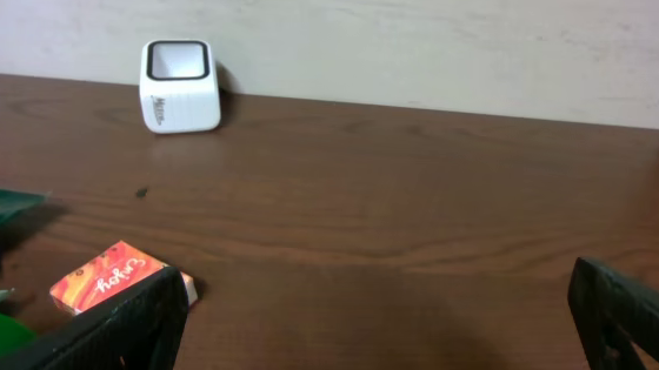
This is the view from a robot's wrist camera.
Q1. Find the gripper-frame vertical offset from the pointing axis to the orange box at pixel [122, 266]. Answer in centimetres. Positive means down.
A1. 10.2

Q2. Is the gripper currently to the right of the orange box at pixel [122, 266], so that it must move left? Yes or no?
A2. Yes.

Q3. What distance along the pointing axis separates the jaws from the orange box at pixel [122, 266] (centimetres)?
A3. 12.9

